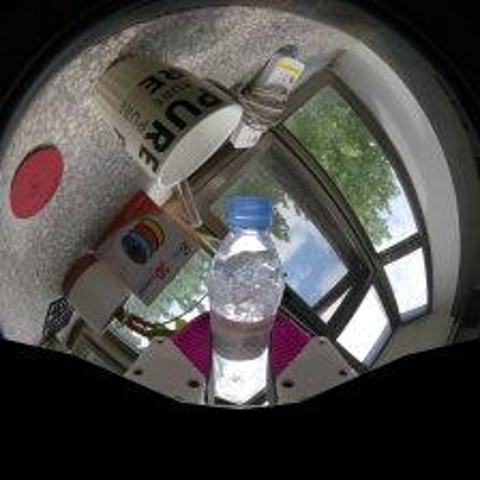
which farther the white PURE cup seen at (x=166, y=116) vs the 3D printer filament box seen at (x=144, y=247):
The 3D printer filament box
